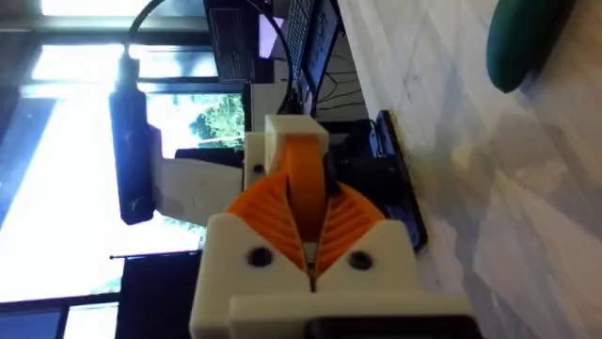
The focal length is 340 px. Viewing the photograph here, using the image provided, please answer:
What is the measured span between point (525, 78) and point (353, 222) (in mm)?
171

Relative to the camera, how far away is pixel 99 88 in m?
2.83

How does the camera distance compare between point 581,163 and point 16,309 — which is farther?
point 16,309

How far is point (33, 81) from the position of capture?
108.61 inches

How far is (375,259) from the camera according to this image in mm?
141

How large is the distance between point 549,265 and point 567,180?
5.8 centimetres

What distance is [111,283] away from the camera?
2.09 m

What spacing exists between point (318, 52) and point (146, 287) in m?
1.39

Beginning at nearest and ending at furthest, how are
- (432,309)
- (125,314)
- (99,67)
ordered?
(432,309)
(125,314)
(99,67)

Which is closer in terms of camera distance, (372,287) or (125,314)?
(372,287)

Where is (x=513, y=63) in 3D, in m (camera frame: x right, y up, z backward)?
(0.132, 0.064, -0.218)

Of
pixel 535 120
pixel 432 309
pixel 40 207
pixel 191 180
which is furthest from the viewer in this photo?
pixel 40 207

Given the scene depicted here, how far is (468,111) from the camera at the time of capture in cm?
30.1

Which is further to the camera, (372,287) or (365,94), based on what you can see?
(365,94)

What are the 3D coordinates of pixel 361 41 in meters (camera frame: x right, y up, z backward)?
(0.098, 0.213, -0.598)

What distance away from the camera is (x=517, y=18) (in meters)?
0.20

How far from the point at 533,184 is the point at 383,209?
239 mm

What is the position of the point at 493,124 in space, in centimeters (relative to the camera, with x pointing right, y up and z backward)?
(14.8, 3.1, -27.1)

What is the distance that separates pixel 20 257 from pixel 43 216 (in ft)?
0.91

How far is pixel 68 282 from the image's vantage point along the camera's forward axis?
2.06 m

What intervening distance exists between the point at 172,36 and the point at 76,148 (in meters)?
1.29

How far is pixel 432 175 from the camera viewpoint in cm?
37.1

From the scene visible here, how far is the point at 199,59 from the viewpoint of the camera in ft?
10.43
